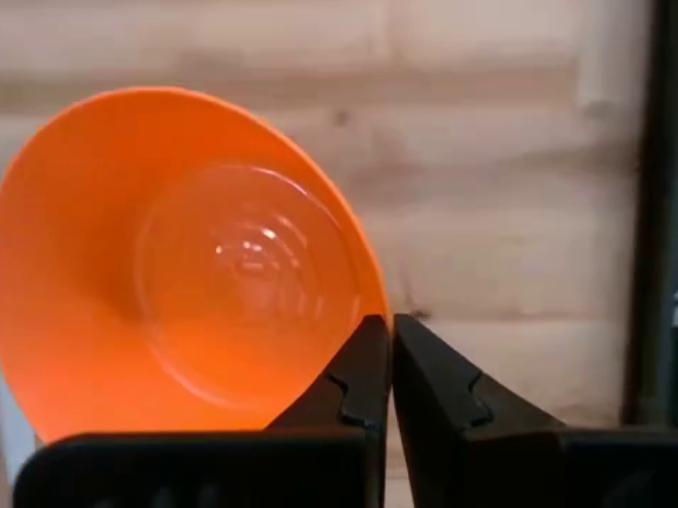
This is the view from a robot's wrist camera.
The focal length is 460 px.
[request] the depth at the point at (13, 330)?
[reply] 12.6 cm.
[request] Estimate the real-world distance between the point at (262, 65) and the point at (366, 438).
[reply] 17.4 cm.
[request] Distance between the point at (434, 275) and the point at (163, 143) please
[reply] 11.6 cm.
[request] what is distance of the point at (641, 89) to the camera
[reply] 17.3 cm.
